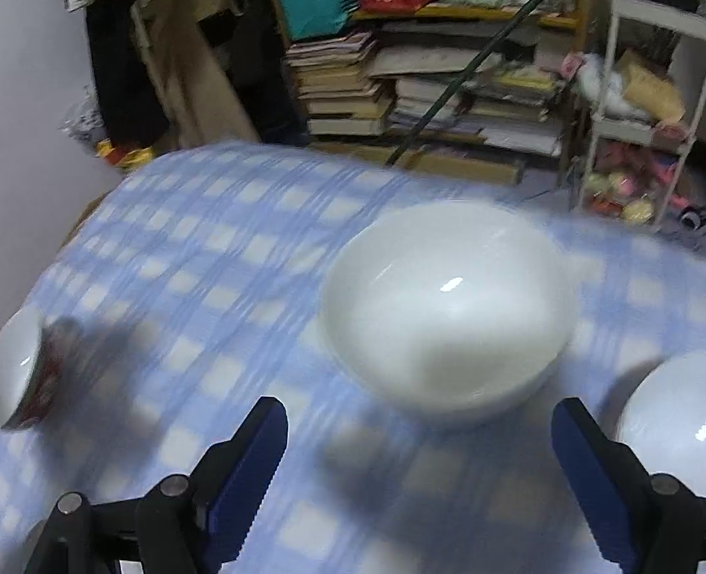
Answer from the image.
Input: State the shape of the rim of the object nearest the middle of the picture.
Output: Round
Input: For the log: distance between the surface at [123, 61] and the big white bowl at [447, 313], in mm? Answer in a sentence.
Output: The straight-line distance between the surface at [123, 61] and the big white bowl at [447, 313] is 1003 millimetres.
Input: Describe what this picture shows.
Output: A robot gripper's two dark fingers reach toward a white bowl on a blue and white checked cloth, with other bowls at the sides and shelves of stacked books and papers behind.
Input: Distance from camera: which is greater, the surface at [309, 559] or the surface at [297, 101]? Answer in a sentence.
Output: Of the two, the surface at [309, 559] and the surface at [297, 101], the farther is the surface at [297, 101].
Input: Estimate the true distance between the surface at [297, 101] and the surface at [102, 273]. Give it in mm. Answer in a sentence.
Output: The surface at [297, 101] and the surface at [102, 273] sit about 793 millimetres from each other.
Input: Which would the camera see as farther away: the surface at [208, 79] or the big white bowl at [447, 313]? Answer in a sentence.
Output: In terms of distance to the camera, between the surface at [208, 79] and the big white bowl at [447, 313] the larger belongs to the surface at [208, 79].
